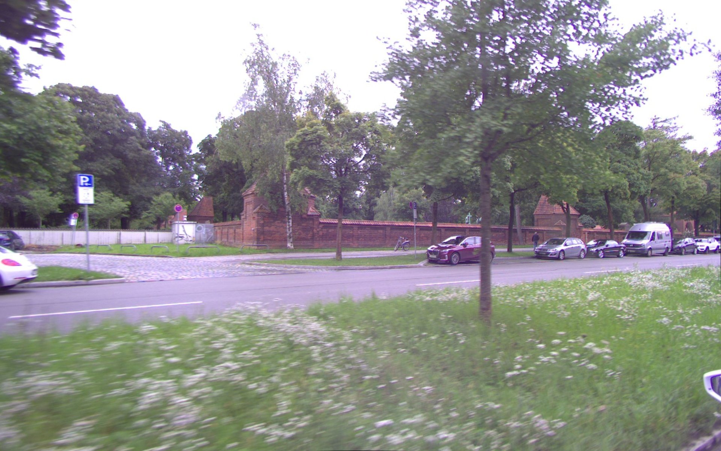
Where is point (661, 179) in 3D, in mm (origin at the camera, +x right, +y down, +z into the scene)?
(29229, -4576, 36192)

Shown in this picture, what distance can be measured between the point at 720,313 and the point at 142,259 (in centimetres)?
2134

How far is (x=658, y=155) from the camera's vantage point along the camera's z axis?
36.3 meters

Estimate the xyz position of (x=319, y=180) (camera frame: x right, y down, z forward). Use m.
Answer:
(-1.97, -2.08, 16.65)

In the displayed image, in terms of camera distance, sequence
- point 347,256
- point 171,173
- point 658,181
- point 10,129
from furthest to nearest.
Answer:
1. point 171,173
2. point 658,181
3. point 347,256
4. point 10,129

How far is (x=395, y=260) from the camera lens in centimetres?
1935

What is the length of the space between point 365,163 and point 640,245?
26477 millimetres

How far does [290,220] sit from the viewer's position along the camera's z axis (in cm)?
2656

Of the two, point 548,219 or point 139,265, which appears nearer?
point 139,265

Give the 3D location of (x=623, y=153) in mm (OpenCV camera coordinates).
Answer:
(24422, -6728, 34631)

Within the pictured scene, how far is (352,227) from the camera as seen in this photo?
29.1 metres

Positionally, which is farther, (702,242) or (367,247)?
(702,242)

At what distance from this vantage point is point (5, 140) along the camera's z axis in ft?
37.6

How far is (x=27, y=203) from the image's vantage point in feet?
122

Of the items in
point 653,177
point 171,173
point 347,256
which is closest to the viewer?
point 347,256

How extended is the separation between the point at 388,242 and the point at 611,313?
84.9 ft

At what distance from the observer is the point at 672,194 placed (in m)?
38.1

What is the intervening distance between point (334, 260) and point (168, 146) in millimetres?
48261

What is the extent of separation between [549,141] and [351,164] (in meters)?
12.9

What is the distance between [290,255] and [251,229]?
20.2 feet

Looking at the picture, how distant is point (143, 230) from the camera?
1601 inches

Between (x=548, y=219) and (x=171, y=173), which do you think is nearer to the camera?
(x=548, y=219)

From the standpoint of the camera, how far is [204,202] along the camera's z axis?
61173mm
